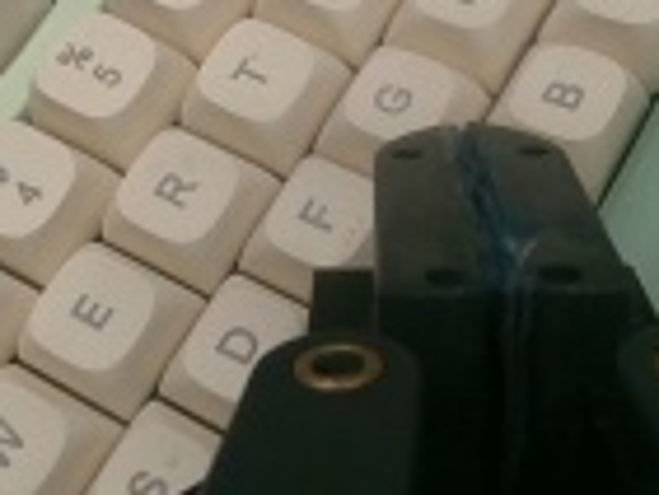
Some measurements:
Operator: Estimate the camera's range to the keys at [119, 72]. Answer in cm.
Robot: 13.7 cm.
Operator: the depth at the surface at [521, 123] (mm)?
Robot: 127 mm.
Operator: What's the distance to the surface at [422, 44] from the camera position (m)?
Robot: 0.135 m.
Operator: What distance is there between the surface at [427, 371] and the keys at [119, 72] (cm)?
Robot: 7.3 cm.
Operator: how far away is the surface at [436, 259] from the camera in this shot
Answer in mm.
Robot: 86 mm.
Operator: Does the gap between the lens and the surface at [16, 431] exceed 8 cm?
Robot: Yes.
